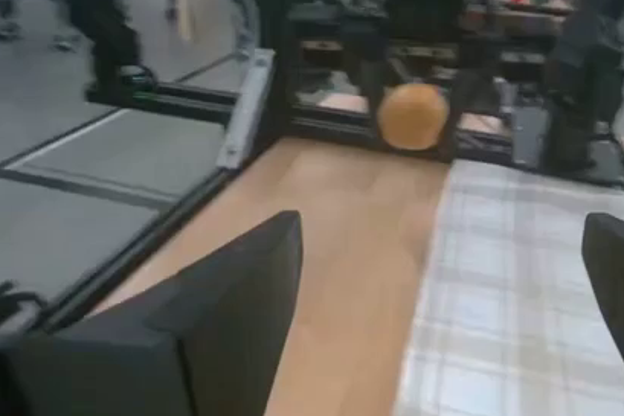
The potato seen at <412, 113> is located 208 mm from the end effector's fingertips.
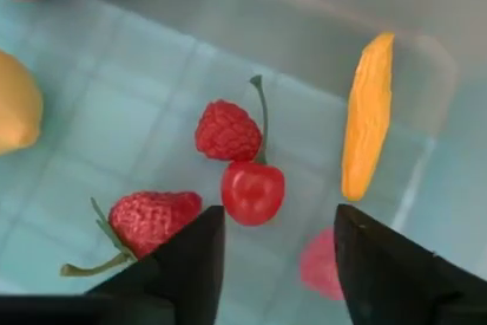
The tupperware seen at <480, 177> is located 95 mm from the end effector's fingertips.
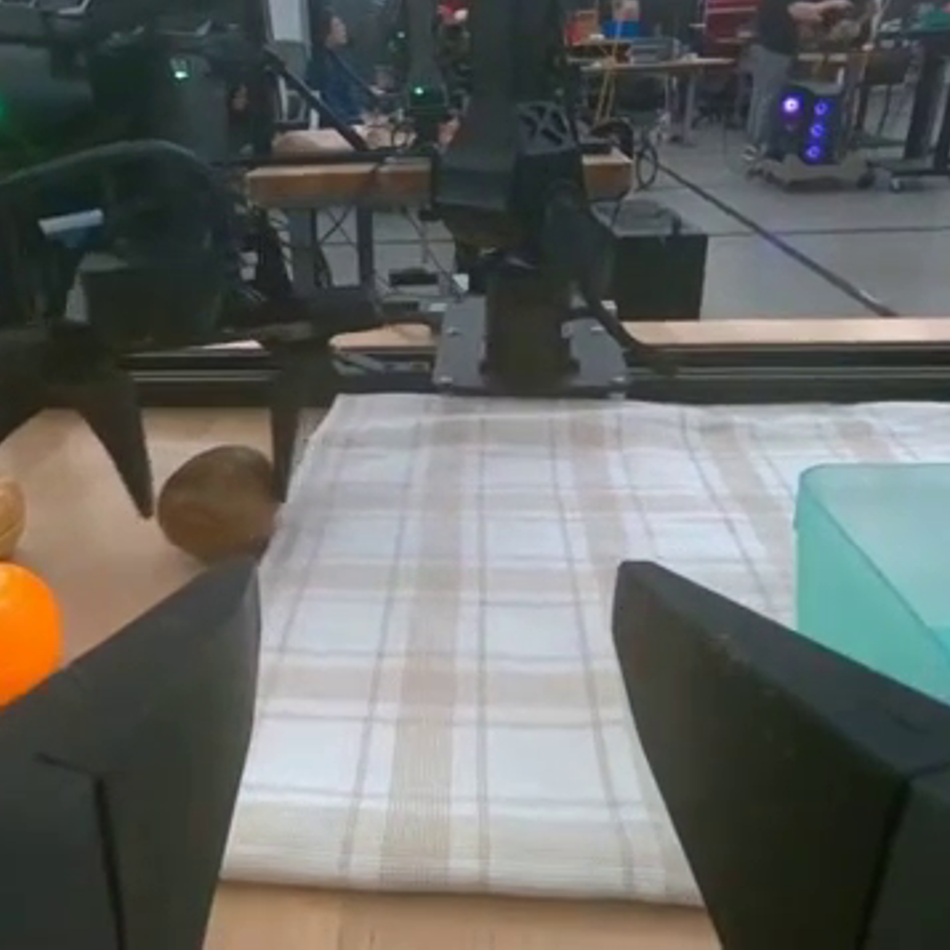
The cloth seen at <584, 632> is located 258 mm from the end effector's fingertips.
